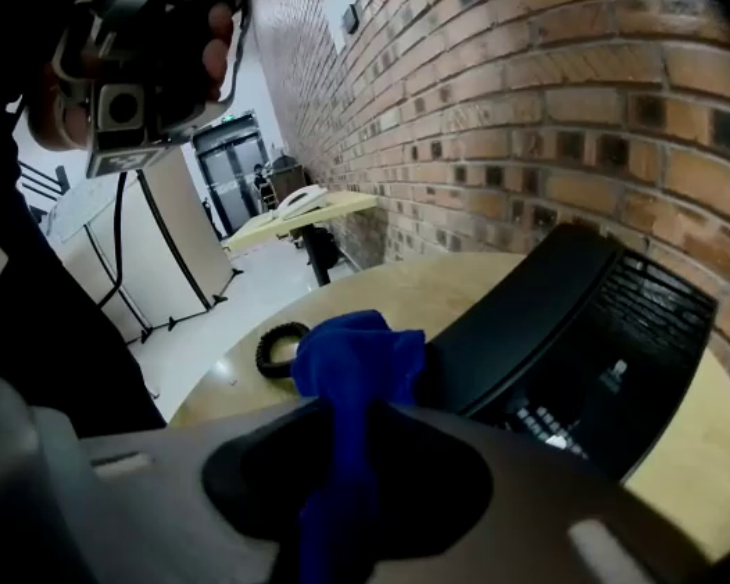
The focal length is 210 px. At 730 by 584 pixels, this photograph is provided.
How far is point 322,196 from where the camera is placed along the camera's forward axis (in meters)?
0.752

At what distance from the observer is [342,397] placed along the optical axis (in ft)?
0.326

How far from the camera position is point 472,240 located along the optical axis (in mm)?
480

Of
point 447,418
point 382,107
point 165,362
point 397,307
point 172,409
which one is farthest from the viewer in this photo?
point 165,362

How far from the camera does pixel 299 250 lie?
2.703 m

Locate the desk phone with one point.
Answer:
(572, 346)

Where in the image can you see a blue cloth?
(353, 359)

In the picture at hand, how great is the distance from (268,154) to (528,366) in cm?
552.5

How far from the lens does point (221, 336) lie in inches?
59.38

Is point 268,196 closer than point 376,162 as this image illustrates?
No

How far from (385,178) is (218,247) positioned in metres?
2.585

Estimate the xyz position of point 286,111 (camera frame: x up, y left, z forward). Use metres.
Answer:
(2.415, 1.004, 2.167)

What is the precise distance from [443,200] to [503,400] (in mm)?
533

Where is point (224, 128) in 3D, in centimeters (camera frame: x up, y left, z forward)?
(380.3, 316.7, 347.9)

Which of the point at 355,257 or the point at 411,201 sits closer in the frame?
the point at 411,201

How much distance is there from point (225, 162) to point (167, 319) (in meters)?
3.944

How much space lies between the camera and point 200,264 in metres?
1.942

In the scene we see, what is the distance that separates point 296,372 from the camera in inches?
4.62

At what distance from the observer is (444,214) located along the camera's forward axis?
53.6 cm
